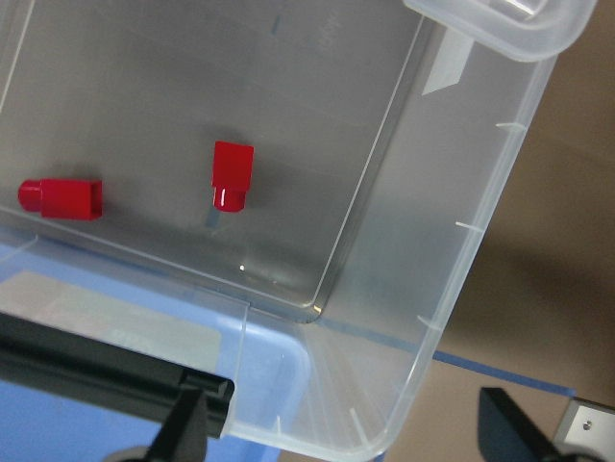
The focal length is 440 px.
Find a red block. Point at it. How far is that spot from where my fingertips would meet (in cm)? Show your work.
Where the fingertips would meet: pixel (344, 392), depth ≈ 16.0 cm
Red block: pixel (71, 199), depth ≈ 34.0 cm
Ahead = object depth - fingertip depth = 34.0 - 16.0 = 18.0 cm
Right of the fingertips ≈ -19.6 cm
Down from the fingertips ≈ -8.2 cm
Straight-line distance = √(ahead² + right² + down²) = √(18.0² + (-19.6)² + (-8.2)²) = 27.8 cm
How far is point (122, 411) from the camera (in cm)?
23.6
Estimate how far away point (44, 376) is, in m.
0.227
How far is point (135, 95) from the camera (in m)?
0.369
